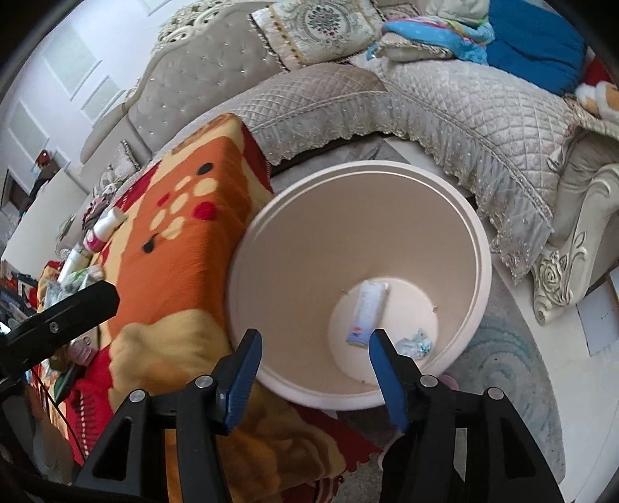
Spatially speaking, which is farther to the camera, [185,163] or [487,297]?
[185,163]

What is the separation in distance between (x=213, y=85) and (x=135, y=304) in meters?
1.52

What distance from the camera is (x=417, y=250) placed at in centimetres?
33.1

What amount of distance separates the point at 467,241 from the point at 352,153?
951mm

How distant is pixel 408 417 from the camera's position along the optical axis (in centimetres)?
6.2

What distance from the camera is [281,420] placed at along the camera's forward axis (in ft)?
0.62

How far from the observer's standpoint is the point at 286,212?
0.30 m

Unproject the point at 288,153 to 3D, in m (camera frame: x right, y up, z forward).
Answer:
(-0.106, 0.550, 0.979)

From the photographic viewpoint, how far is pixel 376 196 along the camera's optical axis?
28.4 cm

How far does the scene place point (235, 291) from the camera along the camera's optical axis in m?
0.25

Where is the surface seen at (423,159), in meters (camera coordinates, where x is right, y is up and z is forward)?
(0.446, 0.461, 0.796)

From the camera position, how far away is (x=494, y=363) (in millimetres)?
411

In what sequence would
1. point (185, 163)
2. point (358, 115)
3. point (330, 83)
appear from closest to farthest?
point (185, 163) → point (330, 83) → point (358, 115)

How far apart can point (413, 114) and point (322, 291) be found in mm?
762

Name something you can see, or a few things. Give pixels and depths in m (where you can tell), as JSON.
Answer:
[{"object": "crumpled wrapper", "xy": [418, 342], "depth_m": 0.365}, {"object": "patterned rug", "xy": [510, 364]}, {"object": "quilted grey sofa", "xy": [444, 101], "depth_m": 0.453}, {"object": "round cream bin", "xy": [480, 247], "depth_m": 0.157}, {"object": "white tablet box", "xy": [368, 313], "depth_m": 0.420}]

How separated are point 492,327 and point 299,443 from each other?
1.746 ft

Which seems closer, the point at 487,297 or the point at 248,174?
the point at 487,297

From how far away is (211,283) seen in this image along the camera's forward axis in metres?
0.18
